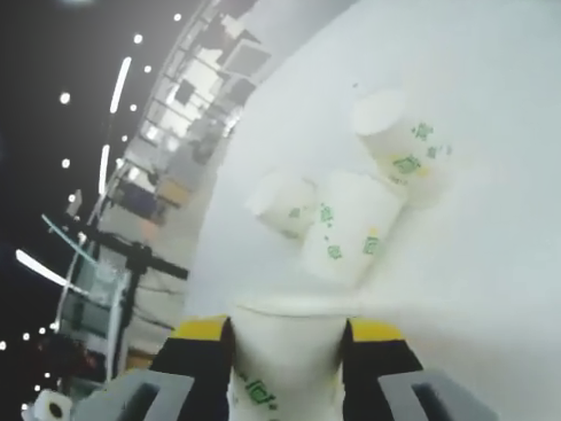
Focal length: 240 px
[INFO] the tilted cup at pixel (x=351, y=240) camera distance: 16.1 centimetres
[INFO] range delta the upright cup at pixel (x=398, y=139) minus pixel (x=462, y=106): -3.5 centimetres
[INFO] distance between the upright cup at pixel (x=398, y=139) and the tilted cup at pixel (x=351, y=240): 7.5 centimetres
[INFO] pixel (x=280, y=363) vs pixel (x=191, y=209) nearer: pixel (x=280, y=363)
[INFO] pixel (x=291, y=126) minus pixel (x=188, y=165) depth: -424.2 centimetres
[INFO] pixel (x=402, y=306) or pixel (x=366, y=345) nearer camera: pixel (x=366, y=345)
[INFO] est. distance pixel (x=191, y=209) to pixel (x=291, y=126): 443.9 centimetres
